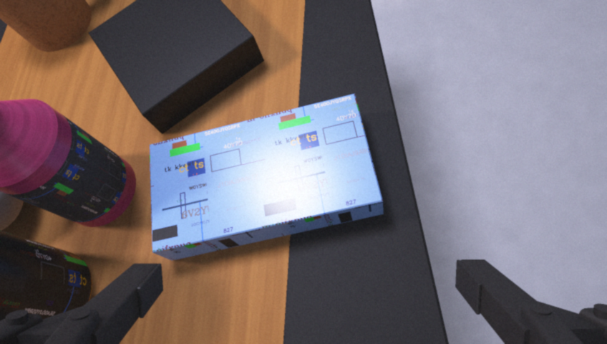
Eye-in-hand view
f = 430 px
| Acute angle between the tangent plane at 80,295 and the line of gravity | 0° |
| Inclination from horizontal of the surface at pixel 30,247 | 89° |
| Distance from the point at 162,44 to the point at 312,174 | 18.1 cm |
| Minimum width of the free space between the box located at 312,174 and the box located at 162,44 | 2.6 cm |
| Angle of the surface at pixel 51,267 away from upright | 0° |
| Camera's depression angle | 65° |
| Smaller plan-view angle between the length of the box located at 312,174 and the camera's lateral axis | 10° |
